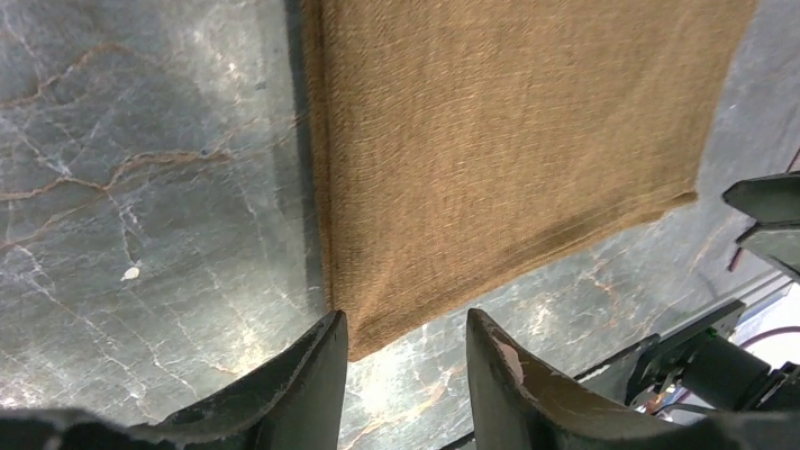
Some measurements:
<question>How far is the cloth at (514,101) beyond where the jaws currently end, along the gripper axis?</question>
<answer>7.9 centimetres.</answer>
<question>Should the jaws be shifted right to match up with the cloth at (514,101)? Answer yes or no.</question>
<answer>Yes.</answer>
